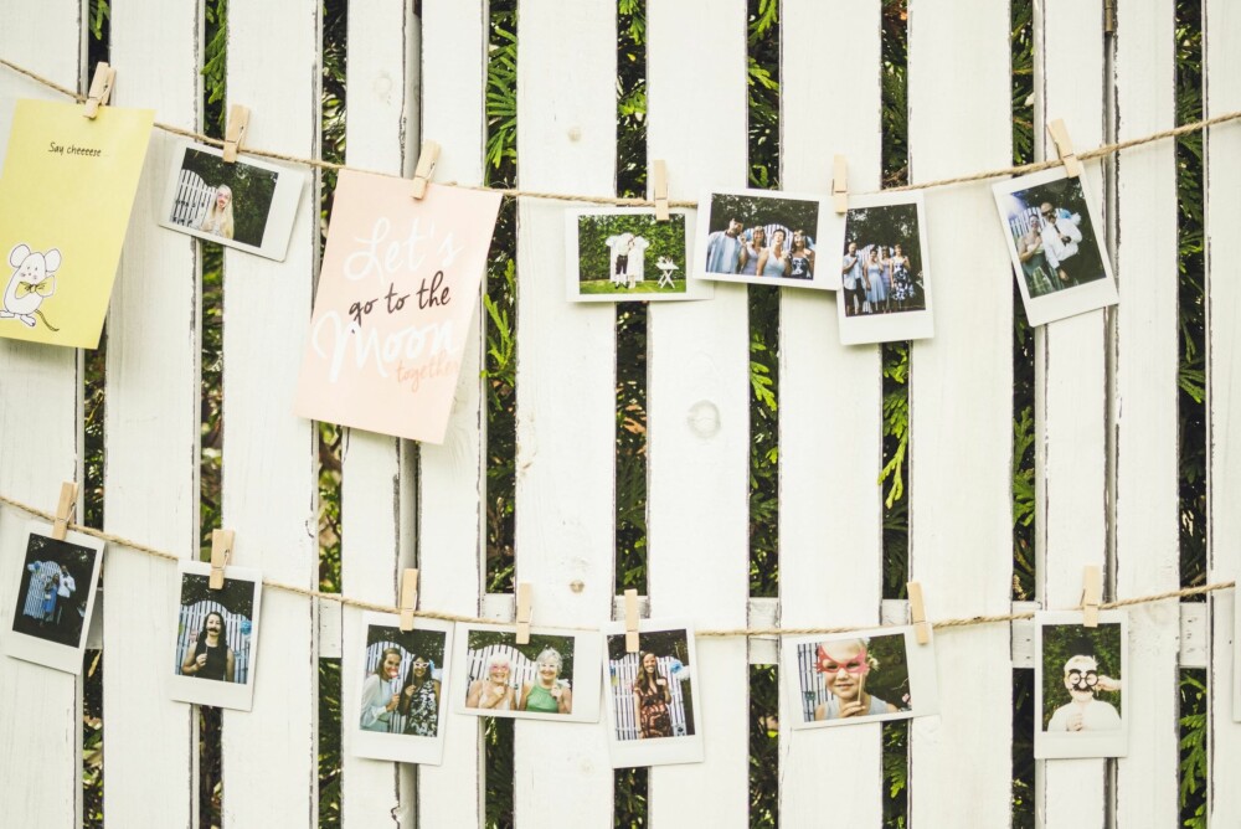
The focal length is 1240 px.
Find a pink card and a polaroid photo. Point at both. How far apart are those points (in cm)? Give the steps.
Pink card: pixel (394, 304), depth ≈ 73.1 cm
Polaroid photo: pixel (1055, 245), depth ≈ 71.6 cm
Difference across the image ≈ 38.7 cm
Depth difference = 73.1 - 71.6 = 1.5 cm
Total distance = √(difference across the image² + depth difference²) = √(38.7² + 1.5²) = 38.7 cm
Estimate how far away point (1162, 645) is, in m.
0.719
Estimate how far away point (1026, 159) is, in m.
0.738
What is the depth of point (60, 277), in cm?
74.1
